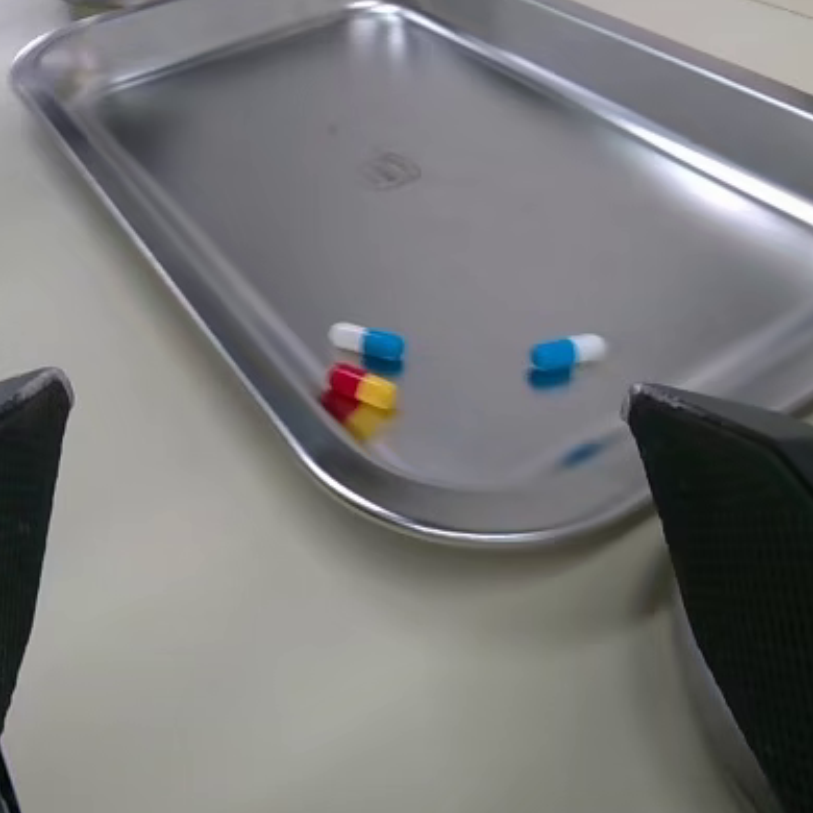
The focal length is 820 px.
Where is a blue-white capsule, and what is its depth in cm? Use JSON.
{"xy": [382, 345], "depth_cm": 21.8}
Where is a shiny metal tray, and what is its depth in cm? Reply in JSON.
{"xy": [405, 140], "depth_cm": 30.8}
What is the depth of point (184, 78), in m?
0.362
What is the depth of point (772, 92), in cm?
26.0
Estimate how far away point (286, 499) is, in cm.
19.6
